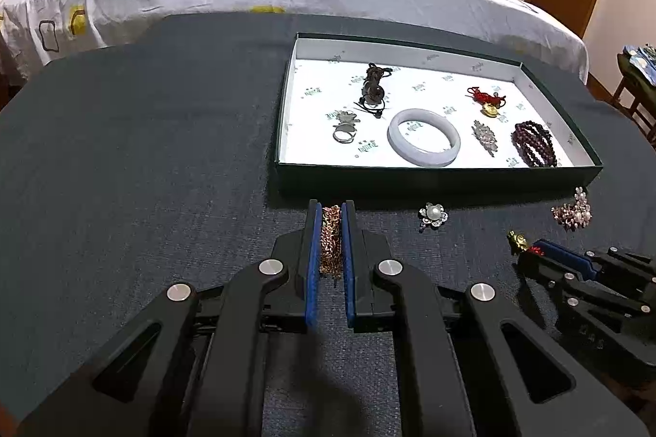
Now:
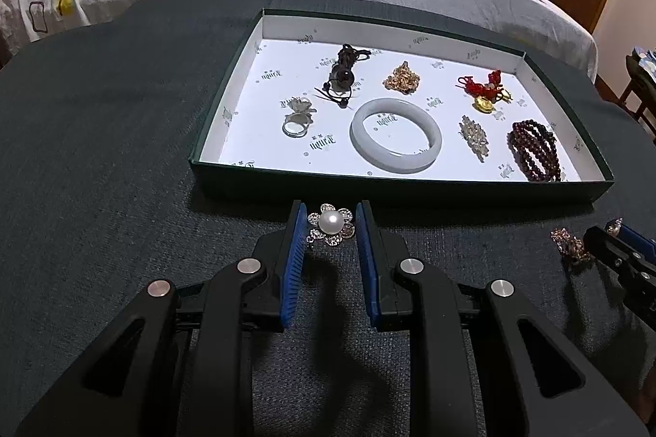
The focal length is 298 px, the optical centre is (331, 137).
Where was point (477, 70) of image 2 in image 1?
[482, 81]
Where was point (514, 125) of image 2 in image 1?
[516, 126]
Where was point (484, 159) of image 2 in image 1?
[494, 154]
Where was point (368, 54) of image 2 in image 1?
[390, 71]
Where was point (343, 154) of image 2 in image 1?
[386, 155]
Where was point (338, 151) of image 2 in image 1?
[381, 152]
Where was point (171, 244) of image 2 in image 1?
[256, 235]
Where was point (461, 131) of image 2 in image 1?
[473, 133]
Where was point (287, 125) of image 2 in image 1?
[337, 133]
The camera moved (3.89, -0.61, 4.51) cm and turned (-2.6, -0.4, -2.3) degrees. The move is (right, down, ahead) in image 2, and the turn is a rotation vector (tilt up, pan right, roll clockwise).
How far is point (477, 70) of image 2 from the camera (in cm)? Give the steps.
Match in image 1: (482, 81)
Lens distortion: too large to triangulate
Depth by eye ≈ 32.1 cm
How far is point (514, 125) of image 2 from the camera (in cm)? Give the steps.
Match in image 1: (516, 126)
Lens distortion: too large to triangulate
Depth by eye ≈ 23.8 cm
